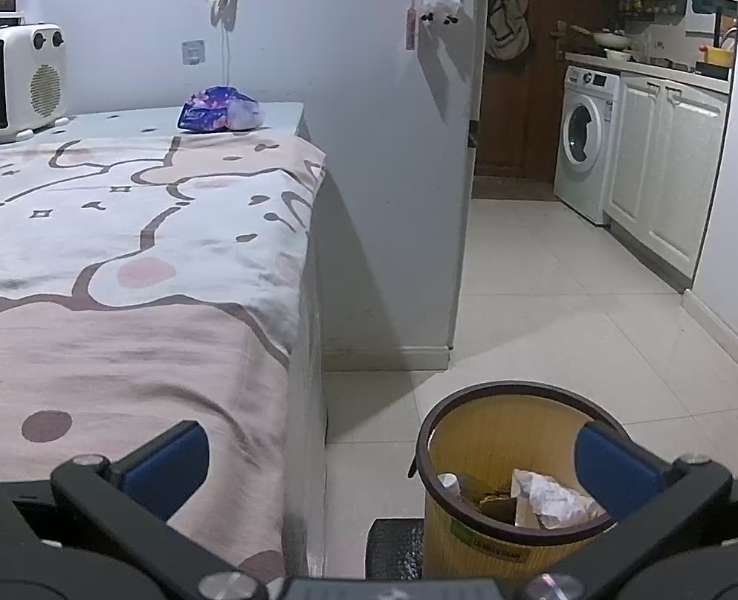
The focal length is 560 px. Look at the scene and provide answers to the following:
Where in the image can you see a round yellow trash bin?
[496, 490]

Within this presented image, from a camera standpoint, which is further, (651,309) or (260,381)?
(651,309)

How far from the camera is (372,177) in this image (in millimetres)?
1364

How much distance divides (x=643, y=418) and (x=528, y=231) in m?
1.47

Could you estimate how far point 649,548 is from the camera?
6.5 cm

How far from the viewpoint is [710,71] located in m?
1.75

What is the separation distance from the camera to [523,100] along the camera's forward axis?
328.4 cm

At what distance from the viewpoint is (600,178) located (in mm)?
2734

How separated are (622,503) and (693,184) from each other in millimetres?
2279

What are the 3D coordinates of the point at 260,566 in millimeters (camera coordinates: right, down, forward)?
(-40, 97, 184)

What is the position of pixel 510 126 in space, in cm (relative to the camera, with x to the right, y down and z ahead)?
(89.9, -111.1, 336.0)

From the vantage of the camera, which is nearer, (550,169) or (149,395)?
(149,395)

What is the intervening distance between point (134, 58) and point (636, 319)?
6.138 ft

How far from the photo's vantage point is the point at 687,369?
1606 mm

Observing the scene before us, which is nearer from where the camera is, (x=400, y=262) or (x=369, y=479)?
(x=369, y=479)

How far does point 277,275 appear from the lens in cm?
37.7

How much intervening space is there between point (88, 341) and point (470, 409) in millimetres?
491

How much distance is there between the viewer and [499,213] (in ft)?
9.70
